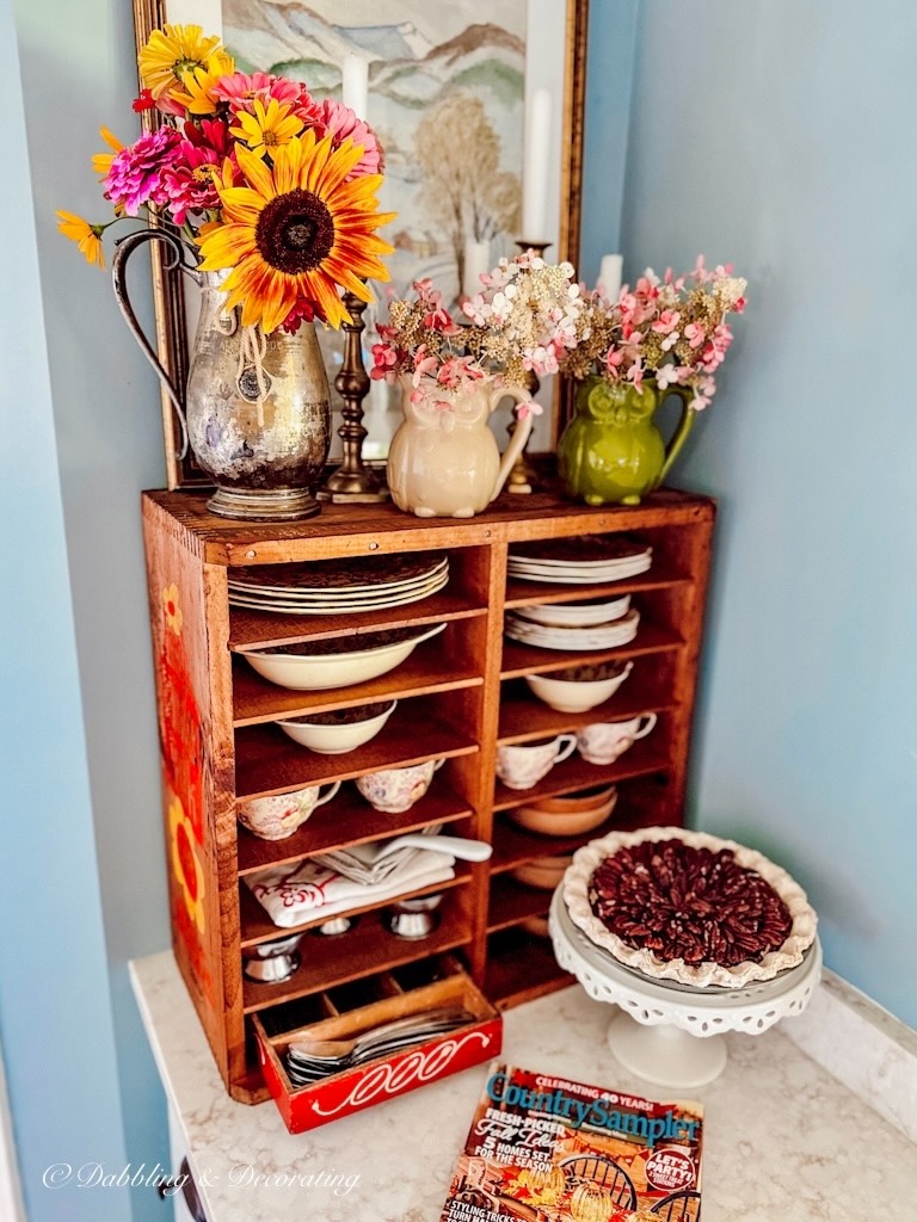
The object referred to as the brass candlestick at (x=533, y=386) is roughly 0.3 meters long.
Physically, out of the flower bouquet at (x=246, y=253) and the white cake stand at (x=674, y=1008), the larger is the flower bouquet.
At its longest, the silver pitcher at (x=245, y=401) measures roughly 0.3 meters.
Between the pecan pie at (x=689, y=906) and the silver pitcher at (x=245, y=401), the distance is 0.7 meters.
The physical width of the flower bouquet at (x=246, y=253) comes out to 0.3 meters.
Measured end to end, the pecan pie is approximately 0.3 meters.
The brass candlestick at (x=533, y=386) is at a depth of 1.4 meters.
